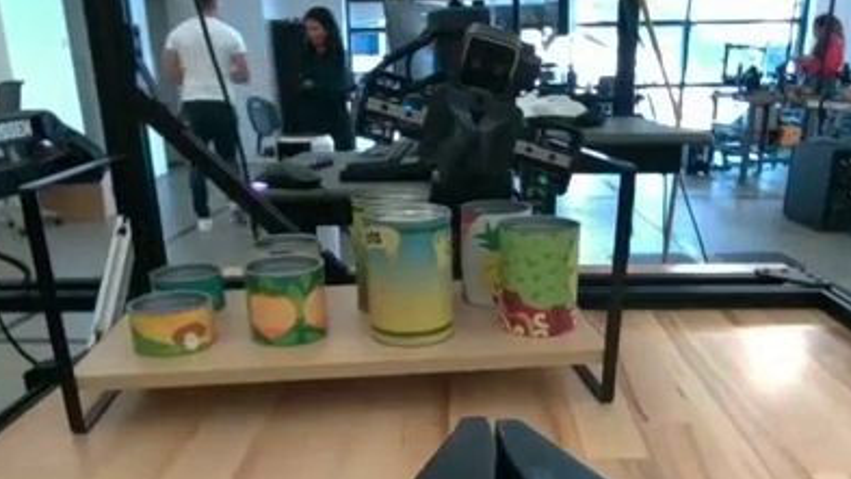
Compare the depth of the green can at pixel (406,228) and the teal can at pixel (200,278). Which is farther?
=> the teal can
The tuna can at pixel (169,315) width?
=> 60 mm
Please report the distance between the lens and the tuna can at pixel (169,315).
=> 535 mm
